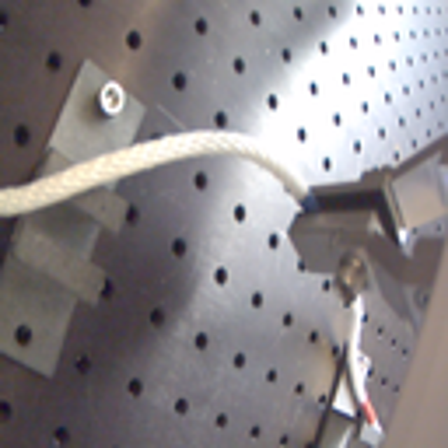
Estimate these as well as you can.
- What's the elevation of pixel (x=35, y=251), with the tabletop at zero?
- about 2.8 centimetres
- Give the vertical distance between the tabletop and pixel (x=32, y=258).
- about 2.7 centimetres
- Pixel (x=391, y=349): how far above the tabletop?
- about 0.0 centimetres
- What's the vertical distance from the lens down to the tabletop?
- about 13.5 centimetres
